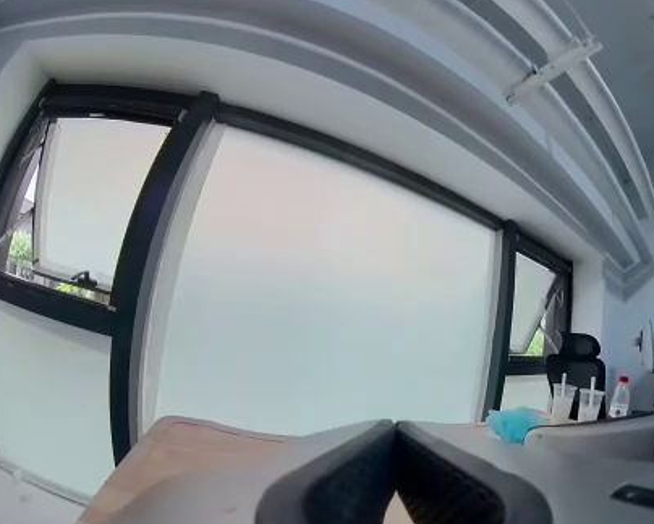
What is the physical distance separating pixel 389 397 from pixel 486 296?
0.783 meters

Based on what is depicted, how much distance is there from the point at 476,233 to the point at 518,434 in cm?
106.3

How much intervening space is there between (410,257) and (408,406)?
68.7cm

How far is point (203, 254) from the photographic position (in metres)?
0.868

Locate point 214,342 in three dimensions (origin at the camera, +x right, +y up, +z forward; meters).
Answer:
(-0.400, -0.266, 0.821)

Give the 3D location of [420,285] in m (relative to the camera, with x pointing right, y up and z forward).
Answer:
(0.418, -0.102, 1.045)

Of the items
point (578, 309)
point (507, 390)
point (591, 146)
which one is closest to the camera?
point (591, 146)

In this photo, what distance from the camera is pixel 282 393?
831mm

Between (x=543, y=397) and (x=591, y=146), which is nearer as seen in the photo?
(x=591, y=146)

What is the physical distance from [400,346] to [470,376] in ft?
1.628

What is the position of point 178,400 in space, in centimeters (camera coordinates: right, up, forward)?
(-54.5, -45.9, 75.4)

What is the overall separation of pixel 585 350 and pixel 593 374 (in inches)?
6.36

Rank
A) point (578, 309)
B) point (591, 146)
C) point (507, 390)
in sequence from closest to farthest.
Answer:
point (591, 146) → point (507, 390) → point (578, 309)

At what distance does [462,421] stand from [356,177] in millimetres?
1353

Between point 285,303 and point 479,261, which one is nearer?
point 285,303

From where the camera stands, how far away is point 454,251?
1.133 metres

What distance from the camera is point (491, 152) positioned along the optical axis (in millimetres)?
888

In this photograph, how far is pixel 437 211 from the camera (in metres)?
1.150

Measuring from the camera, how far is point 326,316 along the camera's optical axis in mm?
919

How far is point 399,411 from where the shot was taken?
912mm

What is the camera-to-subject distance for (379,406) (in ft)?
2.949

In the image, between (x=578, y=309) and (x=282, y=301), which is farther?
(x=578, y=309)

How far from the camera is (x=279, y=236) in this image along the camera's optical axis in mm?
936
